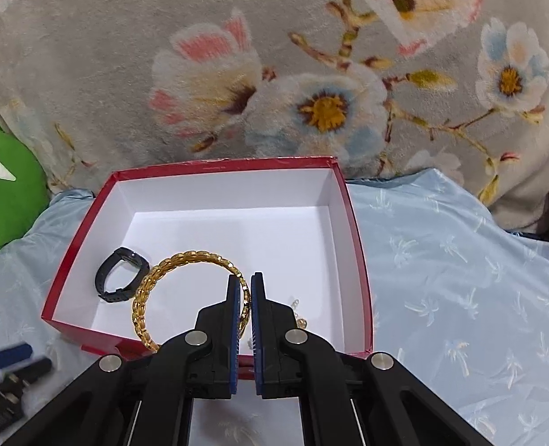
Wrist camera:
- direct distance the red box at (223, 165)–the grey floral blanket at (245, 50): 15.6 centimeters.
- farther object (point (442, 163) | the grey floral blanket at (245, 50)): Point (442, 163).
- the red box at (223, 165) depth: 35.5 centimeters.
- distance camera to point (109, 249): 34.6 centimeters.
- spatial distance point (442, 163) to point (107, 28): 55.7 centimeters.
